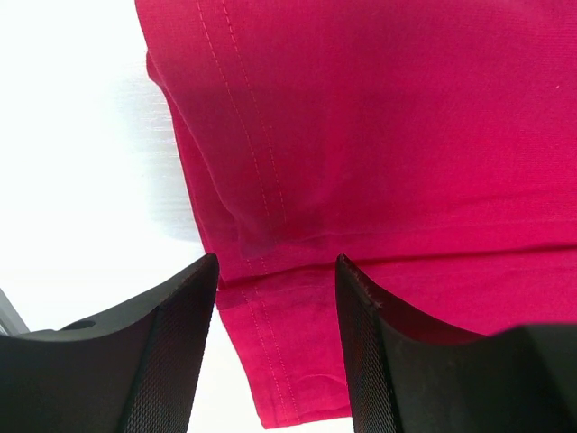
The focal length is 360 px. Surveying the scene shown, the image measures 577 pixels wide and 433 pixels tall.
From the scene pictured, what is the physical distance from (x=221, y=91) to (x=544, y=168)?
0.122m

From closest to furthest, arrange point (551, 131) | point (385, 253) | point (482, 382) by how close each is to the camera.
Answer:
point (482, 382)
point (551, 131)
point (385, 253)

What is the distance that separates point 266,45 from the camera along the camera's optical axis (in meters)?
0.105

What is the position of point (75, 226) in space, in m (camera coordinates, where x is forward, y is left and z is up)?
(0.157, 0.095, -0.003)

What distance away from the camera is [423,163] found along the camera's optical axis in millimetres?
131

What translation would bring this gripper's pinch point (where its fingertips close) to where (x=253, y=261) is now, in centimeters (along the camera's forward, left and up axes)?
(0.2, 0.9, -0.1)

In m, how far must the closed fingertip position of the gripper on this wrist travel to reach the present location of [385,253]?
0.049

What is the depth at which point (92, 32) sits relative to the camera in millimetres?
116

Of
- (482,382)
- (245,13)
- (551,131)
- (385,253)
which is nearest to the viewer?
(482,382)

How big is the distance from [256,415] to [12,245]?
0.174m

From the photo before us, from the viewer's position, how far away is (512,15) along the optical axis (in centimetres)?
10.5

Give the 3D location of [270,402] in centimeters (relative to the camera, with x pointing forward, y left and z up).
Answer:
(19.5, 1.0, -10.1)

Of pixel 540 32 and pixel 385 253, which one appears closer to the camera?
pixel 540 32

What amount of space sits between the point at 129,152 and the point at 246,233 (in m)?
0.056

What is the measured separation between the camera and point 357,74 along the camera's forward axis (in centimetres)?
11.3

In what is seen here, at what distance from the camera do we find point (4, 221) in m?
0.155

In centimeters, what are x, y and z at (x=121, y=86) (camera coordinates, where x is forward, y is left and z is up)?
(12.5, 5.9, 4.8)

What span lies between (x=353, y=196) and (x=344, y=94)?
3.9 cm

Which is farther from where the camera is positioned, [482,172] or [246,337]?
[246,337]

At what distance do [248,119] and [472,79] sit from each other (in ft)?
0.246

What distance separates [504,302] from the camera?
170 millimetres

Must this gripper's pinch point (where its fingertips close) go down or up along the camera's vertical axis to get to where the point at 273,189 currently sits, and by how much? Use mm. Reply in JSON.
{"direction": "up", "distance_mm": 28}

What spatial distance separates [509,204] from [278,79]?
10.4 centimetres

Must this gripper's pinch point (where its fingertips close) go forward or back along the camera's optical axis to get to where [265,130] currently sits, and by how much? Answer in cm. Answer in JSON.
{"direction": "back", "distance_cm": 2.9}

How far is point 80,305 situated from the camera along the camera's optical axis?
18.2 cm

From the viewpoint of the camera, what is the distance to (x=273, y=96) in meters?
0.114
